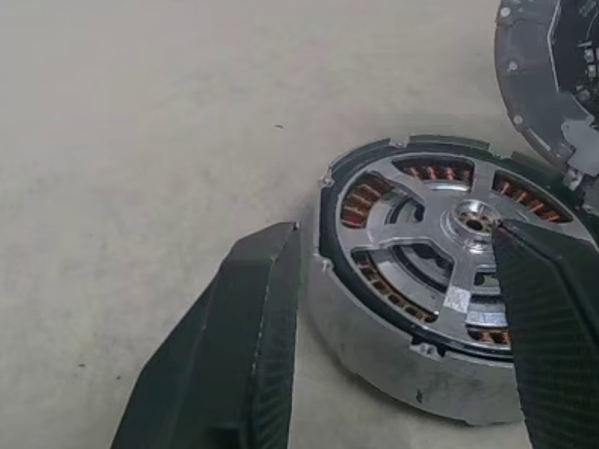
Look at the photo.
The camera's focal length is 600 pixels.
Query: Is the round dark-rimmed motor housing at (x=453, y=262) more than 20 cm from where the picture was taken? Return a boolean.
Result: False
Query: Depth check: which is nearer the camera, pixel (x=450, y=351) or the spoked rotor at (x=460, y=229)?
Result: Pixel (x=450, y=351).
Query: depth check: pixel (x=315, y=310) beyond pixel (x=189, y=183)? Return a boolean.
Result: False
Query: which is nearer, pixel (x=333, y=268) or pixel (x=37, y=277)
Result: Pixel (x=333, y=268).
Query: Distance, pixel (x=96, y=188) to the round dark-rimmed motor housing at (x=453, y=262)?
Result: About 11.2 cm.
